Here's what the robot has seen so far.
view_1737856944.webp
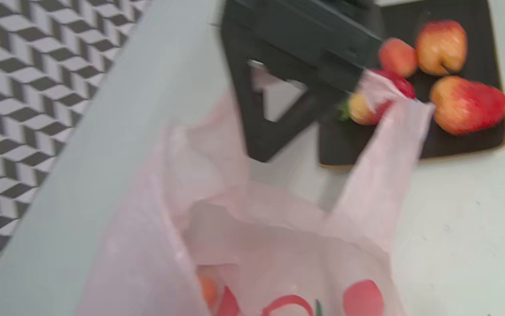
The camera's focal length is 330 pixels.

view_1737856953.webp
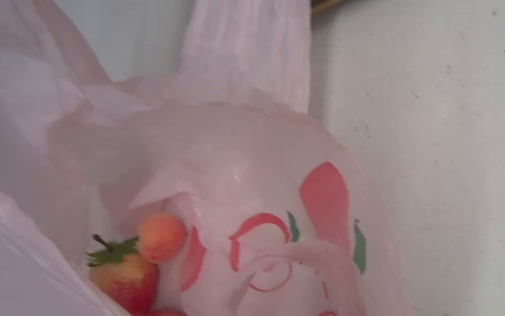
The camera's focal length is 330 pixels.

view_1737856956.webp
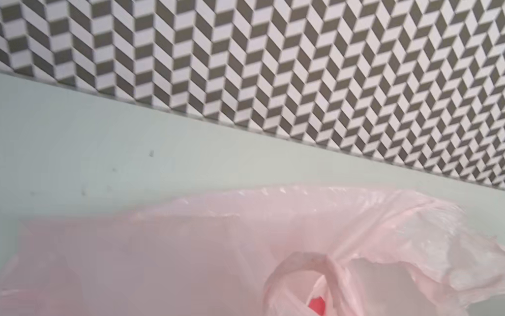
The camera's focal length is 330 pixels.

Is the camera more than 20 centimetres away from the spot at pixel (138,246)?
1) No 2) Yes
2
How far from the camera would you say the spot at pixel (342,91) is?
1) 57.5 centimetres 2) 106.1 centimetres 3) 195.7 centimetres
1
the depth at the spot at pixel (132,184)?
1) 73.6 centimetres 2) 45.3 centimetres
2
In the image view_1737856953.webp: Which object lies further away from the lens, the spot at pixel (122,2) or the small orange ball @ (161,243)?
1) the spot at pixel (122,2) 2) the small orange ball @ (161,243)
1
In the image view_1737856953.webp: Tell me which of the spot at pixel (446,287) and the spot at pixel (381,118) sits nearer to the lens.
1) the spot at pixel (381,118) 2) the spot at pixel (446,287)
2
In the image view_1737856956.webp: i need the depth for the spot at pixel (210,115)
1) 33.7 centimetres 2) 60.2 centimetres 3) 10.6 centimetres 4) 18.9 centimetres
2
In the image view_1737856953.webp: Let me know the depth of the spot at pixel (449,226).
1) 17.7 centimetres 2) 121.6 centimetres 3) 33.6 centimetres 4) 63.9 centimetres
1
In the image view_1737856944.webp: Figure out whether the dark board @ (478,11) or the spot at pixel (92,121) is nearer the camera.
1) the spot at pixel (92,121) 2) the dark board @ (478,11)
2
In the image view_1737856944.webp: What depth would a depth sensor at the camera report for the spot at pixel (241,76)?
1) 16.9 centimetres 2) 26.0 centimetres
1
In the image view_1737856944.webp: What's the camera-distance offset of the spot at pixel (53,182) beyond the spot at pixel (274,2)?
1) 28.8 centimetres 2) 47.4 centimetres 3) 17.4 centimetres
2
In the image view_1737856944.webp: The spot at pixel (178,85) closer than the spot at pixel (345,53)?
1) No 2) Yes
1
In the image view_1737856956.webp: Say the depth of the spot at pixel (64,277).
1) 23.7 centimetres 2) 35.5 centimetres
2
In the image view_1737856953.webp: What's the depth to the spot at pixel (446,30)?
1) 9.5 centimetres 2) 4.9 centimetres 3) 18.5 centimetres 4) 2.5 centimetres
3
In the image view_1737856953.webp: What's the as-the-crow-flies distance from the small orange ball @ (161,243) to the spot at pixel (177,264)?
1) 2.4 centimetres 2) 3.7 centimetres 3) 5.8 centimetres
1
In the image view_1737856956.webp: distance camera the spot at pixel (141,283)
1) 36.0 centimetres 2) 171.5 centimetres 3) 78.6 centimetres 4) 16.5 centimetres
1
